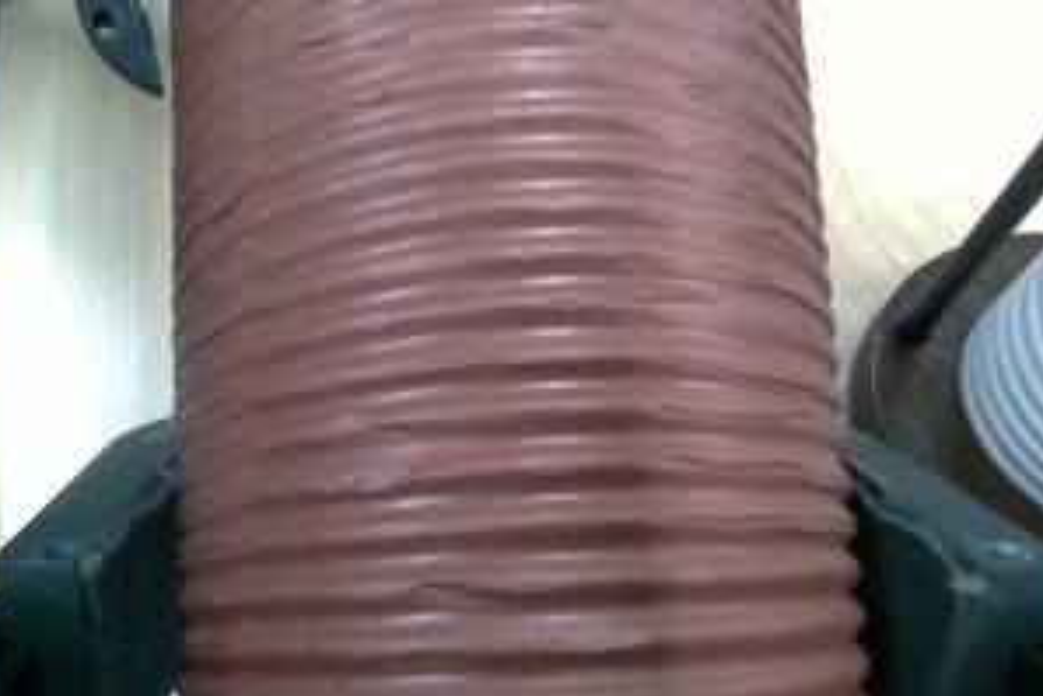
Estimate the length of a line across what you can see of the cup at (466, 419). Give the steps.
Actual size ≈ 6.2 cm
Opposite edges: (180, 423), (835, 416)
Apparent size = √((835 − 180)² + (423 − 416)²) = 655 px
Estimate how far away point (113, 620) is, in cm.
6.9
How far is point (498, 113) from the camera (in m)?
0.060
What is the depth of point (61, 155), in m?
0.264
